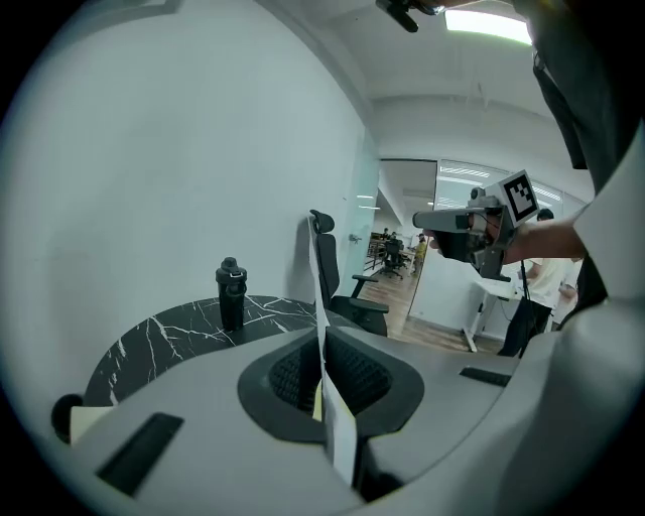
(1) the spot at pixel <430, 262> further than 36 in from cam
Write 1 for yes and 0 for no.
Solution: 1
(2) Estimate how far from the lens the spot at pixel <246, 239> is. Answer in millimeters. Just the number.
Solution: 801
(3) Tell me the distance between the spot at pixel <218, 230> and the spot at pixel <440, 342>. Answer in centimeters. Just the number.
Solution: 235.6
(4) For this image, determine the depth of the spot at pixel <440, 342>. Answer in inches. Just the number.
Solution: 54.8
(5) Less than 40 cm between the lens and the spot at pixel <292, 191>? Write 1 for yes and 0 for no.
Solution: 0
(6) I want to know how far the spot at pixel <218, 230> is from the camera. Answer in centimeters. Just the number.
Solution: 65.7
